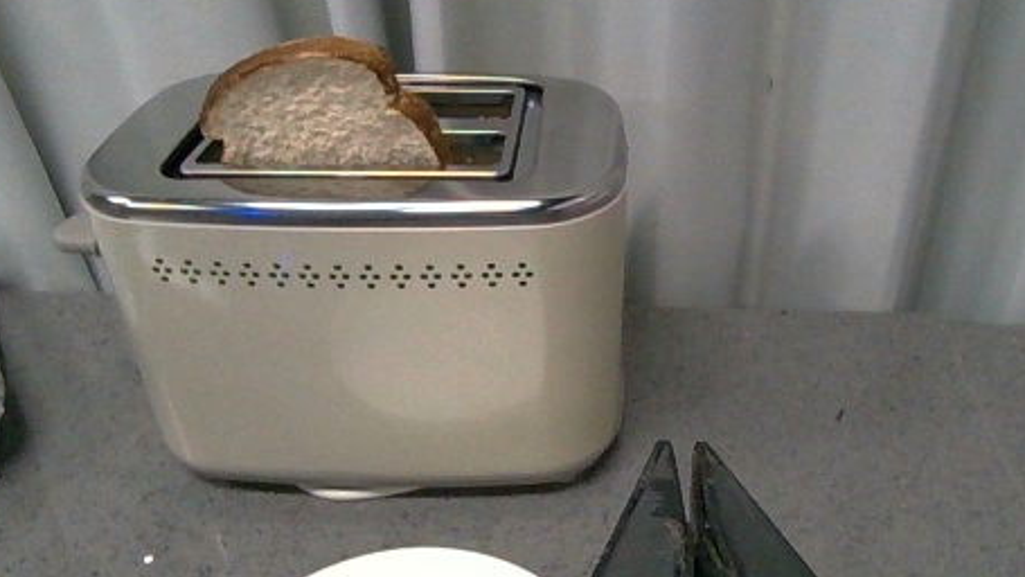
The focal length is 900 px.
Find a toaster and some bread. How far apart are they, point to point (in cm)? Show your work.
Toaster: pixel (354, 332), depth: about 41.6 cm
Bread: pixel (316, 102), depth: about 39.1 cm
Gap across the image: about 10.3 cm
Depth gap = 41.6 - 39.1 = 2.5 cm
Straight-line distance = sqrt(gap across the image^2 + depth gap^2) = sqrt(10.3^2 + 2.5^2) = 10.6 cm
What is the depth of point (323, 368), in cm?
42.9
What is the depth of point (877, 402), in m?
0.55
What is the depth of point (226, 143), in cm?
40.7
